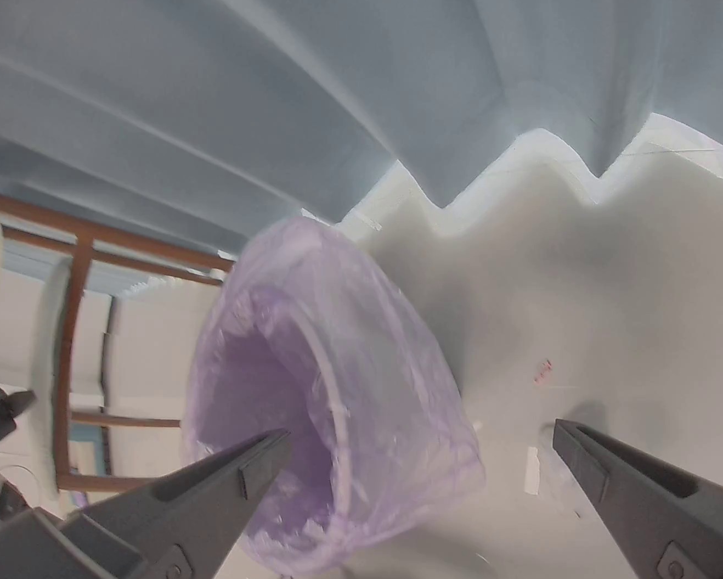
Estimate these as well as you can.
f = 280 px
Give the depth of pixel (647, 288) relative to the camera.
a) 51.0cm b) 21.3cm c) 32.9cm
b
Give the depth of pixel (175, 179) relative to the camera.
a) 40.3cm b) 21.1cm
a
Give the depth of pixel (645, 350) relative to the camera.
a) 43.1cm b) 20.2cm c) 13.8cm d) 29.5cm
b
